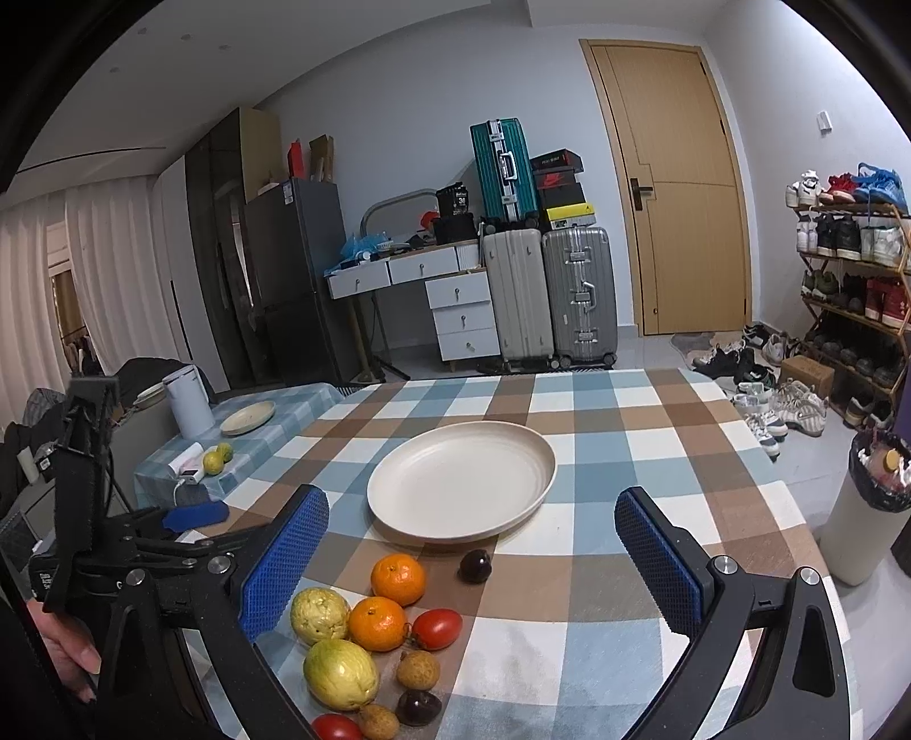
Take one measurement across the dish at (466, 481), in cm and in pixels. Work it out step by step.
Real size ≈ 20.0 cm
Opposite edges: (369, 504), (555, 460)
Size in the image = √((555 − 369)² + (504 − 460)²) = 191 px
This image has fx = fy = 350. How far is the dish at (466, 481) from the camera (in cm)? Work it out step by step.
Depth = focal length × real size ÷ size in the image = 350 × 20.0 ÷ 191 = 36.6 cm
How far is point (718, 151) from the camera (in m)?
1.707
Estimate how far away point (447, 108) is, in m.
1.971
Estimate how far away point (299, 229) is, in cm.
196.5
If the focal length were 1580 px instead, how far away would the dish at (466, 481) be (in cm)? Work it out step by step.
Depth = focal length × real size ÷ size in the image = 1580 × 20.0 ÷ 191 = 165.4 cm
